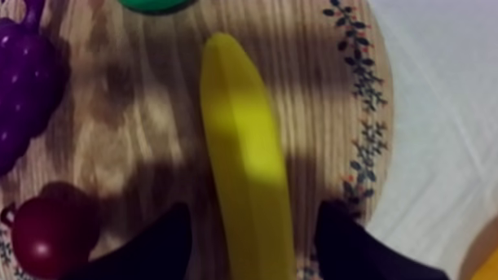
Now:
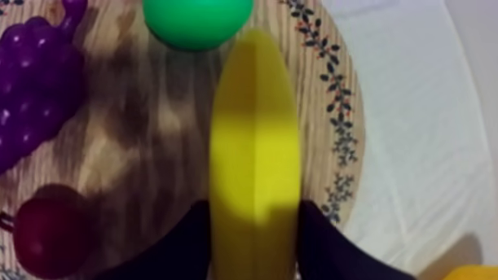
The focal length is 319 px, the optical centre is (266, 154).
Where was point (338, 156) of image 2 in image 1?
[363, 101]
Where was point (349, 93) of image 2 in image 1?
[363, 26]
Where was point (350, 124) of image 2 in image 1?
[371, 62]
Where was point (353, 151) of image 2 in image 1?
[379, 93]
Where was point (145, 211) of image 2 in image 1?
[144, 193]
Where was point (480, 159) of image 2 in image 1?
out of view
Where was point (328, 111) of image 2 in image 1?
[341, 50]
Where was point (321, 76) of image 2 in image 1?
[325, 11]
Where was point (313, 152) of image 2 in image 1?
[330, 100]
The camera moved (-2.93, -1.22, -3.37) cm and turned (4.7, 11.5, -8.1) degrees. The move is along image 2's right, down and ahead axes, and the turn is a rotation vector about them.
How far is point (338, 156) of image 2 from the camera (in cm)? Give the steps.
Same point in image 1: (363, 101)
Lens distortion: small
Without the rotation = (363, 101) rotated by (-4.7, -11.5, 8.1) degrees = (300, 138)
Shift in x = 300 − 338 = -38 px
Pixels from centre = 300 − 266 = 34 px
Depth = (focal length × move right − pixels from centre × move ahead) ÷ shift = (319 × (-2.93) − 34 × (-3.37)) ÷ (-38) = (-934.67 − (-114.58)) ÷ (-38) = -820.09 ÷ (-38) = 21.6 cm
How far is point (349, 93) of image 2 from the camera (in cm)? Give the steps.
Same point in image 1: (363, 26)
Lens distortion: too large to triangulate
Estimated depth ≈ 22.7 cm
